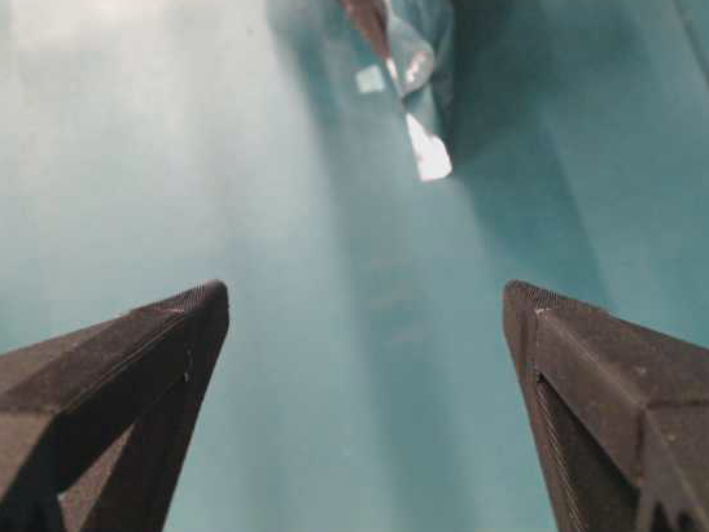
Q: Compute the depth of the white scrap at (372,78) in camera coordinates. Measure in inches.
A: 16.7 in
Q: Is pixel (319,313) more distant from the camera than 40 in? Reply YES or NO.
A: NO
Q: What's the z-distance of pixel (145,201) from the camera in inches?
A: 17.0 in
